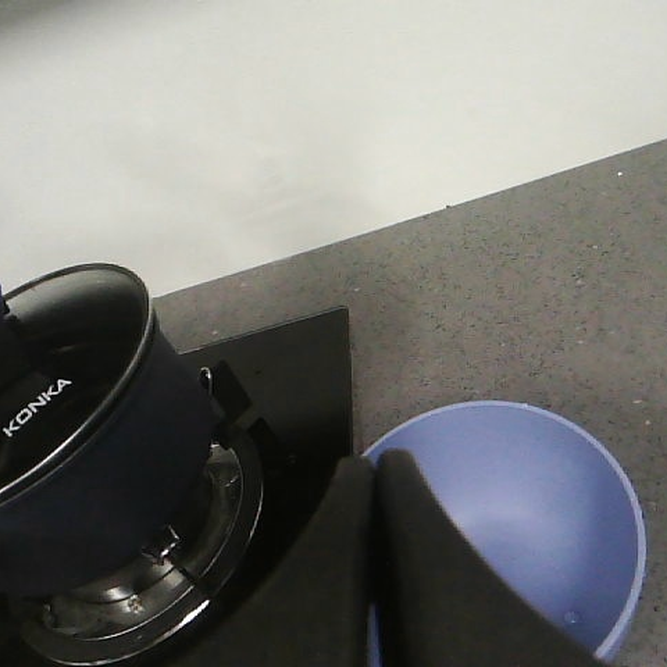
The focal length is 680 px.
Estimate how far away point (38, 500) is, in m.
0.316
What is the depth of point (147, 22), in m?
0.508
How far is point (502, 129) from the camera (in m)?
0.593
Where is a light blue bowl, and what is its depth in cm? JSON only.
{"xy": [539, 499], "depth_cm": 37.6}
